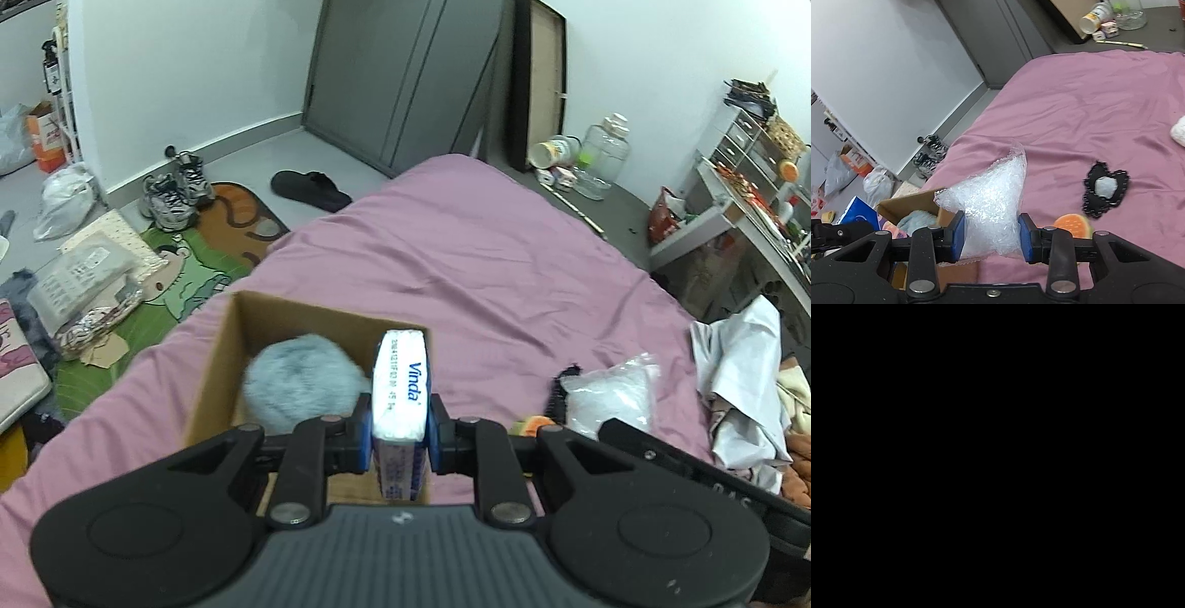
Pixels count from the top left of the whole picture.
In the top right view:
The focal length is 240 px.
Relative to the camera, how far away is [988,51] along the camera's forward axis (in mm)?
1474

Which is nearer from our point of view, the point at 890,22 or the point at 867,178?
the point at 890,22

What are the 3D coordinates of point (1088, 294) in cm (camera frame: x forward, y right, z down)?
(5.2, 2.4, 3.7)

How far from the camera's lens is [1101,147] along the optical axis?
339 millimetres

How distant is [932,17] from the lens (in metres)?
1.339

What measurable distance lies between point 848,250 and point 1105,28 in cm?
81.2

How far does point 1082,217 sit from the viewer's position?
262 millimetres

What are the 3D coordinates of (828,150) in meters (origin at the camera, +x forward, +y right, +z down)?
(1.977, -1.693, -0.029)

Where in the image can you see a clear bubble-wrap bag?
(989, 204)

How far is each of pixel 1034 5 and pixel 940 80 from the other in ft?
3.156

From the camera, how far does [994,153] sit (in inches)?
17.34

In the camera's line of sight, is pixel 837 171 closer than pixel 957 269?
No

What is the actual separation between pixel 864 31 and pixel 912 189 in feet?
3.115

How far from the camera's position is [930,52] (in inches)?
54.79

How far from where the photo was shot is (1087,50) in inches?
25.30

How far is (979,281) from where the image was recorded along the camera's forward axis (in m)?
0.292

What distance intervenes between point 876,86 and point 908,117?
280 millimetres

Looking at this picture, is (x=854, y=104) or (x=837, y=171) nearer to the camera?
(x=854, y=104)
